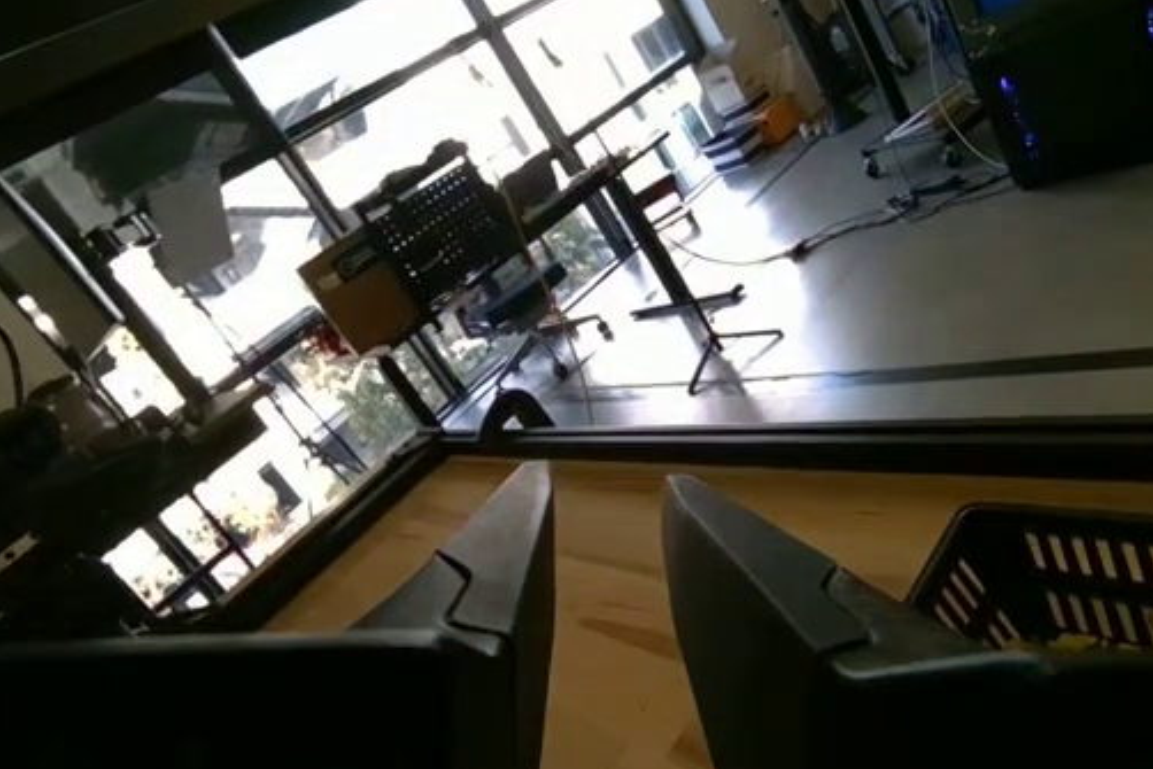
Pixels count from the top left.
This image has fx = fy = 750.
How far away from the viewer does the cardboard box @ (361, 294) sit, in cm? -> About 250.6 cm.
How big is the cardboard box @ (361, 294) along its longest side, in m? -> 0.386 m, roughly.
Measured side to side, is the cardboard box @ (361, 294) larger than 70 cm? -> No.
